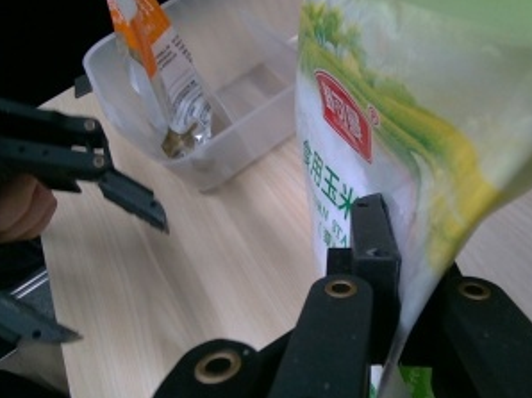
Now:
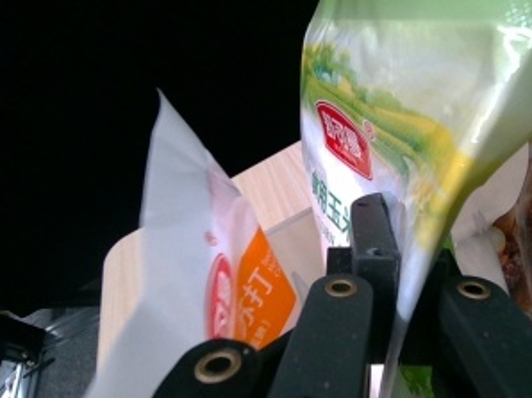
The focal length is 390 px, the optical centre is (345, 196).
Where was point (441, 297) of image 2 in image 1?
on the gripper
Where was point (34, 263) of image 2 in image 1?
out of view
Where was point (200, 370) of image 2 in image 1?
on the gripper
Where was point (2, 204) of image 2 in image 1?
out of view
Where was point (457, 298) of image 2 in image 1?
on the gripper
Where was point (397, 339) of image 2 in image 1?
on the gripper
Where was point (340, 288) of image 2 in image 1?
on the gripper
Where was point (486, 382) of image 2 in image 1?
on the gripper
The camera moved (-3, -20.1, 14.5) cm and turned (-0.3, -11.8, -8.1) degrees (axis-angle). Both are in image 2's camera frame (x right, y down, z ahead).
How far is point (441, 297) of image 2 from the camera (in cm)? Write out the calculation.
Match in image 1: it moves with the camera, so can't triangulate
Estimated depth ≈ 7.0 cm
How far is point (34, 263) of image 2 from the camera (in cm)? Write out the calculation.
Match in image 1: out of view, so can't triangulate
Estimated depth ≈ 96.0 cm
